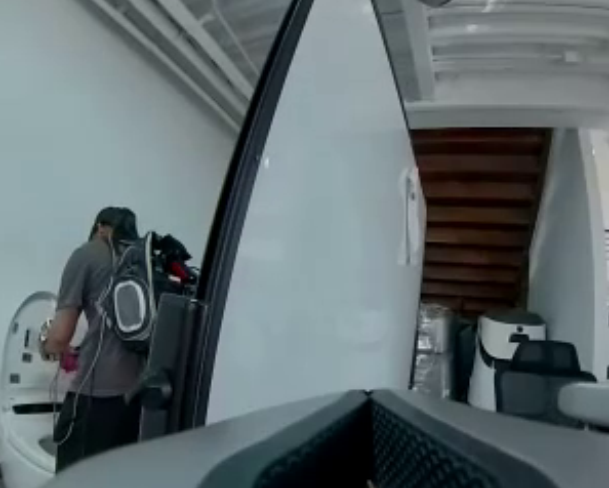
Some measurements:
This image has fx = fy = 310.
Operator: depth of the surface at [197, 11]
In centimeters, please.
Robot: Depth: 179.8 centimeters.
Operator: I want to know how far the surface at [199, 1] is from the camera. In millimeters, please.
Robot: Looks like 1714 millimeters.
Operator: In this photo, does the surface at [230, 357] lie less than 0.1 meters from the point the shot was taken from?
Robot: No
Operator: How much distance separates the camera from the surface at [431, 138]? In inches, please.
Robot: It's roughly 88.7 inches from the lens.
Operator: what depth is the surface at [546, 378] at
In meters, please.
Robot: Roughly 1.151 meters from the viewpoint.
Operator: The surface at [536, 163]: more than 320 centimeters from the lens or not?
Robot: No
